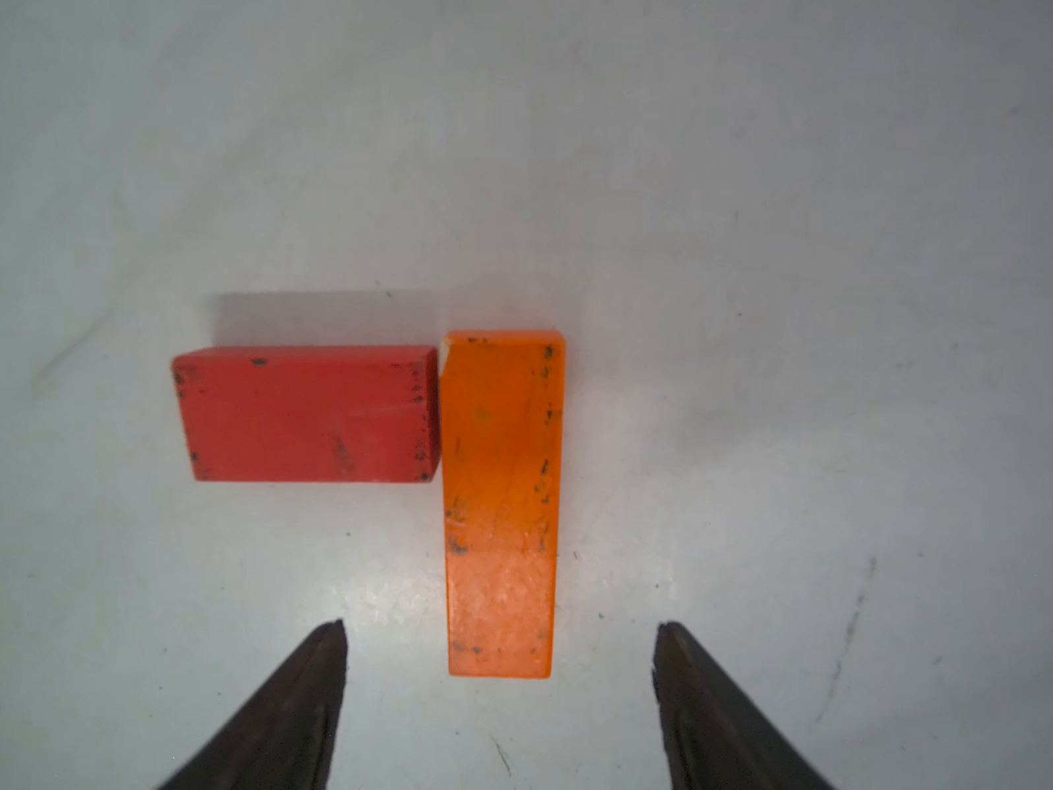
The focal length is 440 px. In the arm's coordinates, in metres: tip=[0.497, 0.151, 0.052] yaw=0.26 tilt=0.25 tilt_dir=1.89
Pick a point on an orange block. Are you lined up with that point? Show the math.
Orange block: at (501, 505)
Going straight down, the gripper lands at: (504, 598)
Offset right in the image ~ -0.001 m
Offset up in the image ~ 0.023 m
Image right, in the arm's axes = (cos(yaw), sin(yaw)) = (cos(0.26), sin(0.26)) = (0.966, 0.257)
Image up, in the arm's axes = (-sin(yaw), cos(yaw)) = (-0.257, 0.966)
Move = offset right * image right + offset up * image up = -0.001 * (0.966, 0.257) + 0.023 * (-0.257, 0.966) = (-0.007, 0.022) m
Target = tip + move = (0.497, 0.151) + (-0.007, 0.022) = (0.490, 0.173) m
Distance to move = sqrt((-0.007)**2 + 0.022**2) = 0.023 m
Lined up (within 0.02 m)? 0.023 >= 0.02, so no
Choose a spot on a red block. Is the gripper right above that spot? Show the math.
Red block: at (305, 413)
Going straight down, the gripper lands at: (504, 598)
Offset right in the image ~ -0.046 m
Offset up in the image ~ 0.043 m
Image right, in the arm's axes = (cos(yaw), sin(yaw)) = (cos(0.26), sin(0.26)) = (0.966, 0.257)
Image up, in the arm's axes = (-sin(yaw), cos(yaw)) = (-0.257, 0.966)
Move = offset right * image right + offset up * image up = -0.046 * (0.966, 0.257) + 0.043 * (-0.257, 0.966) = (-0.055, 0.030) m
Target = tip + move = (0.497, 0.151) + (-0.055, 0.030) = (0.442, 0.181) m
Distance to move = sqrt((-0.055)**2 + 0.030**2) = 0.063 m
Lined up (within 0.02 m)? 0.063 >= 0.02, so no
